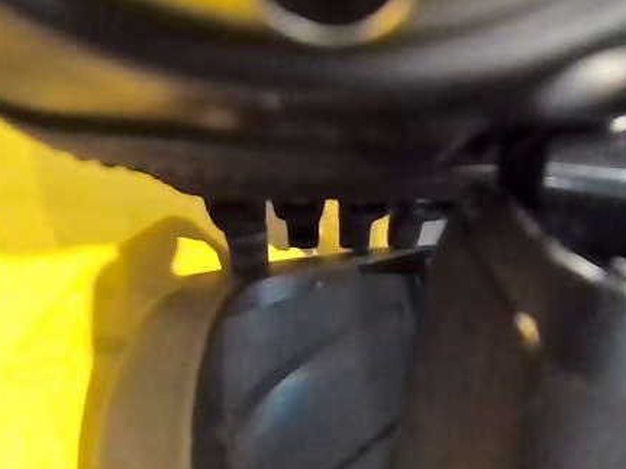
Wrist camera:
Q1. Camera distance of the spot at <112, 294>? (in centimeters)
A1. Maybe 14.2 centimeters.

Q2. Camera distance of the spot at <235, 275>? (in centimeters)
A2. Maybe 10.7 centimeters.

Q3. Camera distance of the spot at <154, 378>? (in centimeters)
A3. Maybe 9.7 centimeters.

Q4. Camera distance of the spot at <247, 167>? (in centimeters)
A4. Maybe 7.3 centimeters.

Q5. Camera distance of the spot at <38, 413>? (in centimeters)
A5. Maybe 11.5 centimeters.

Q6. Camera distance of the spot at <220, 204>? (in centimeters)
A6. Maybe 11.8 centimeters.

